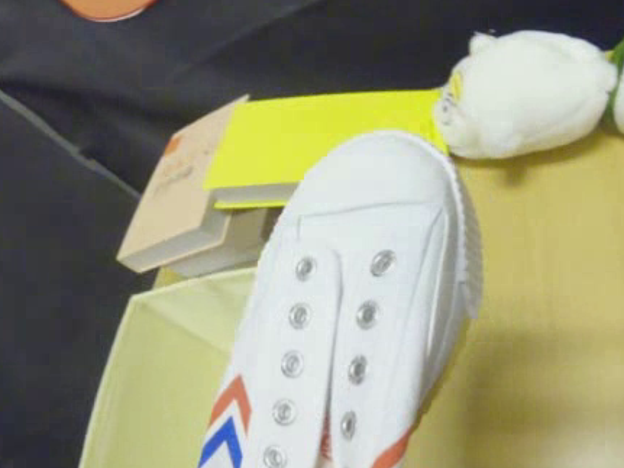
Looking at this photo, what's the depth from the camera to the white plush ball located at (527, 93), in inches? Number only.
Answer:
14.5
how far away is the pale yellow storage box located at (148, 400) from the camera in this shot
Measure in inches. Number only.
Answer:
14.4
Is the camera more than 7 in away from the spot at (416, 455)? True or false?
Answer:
true
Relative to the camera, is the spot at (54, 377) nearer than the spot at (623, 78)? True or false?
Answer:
false
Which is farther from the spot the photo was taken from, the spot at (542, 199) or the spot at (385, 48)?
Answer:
spot at (385, 48)
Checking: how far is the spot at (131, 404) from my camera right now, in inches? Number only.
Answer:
13.8
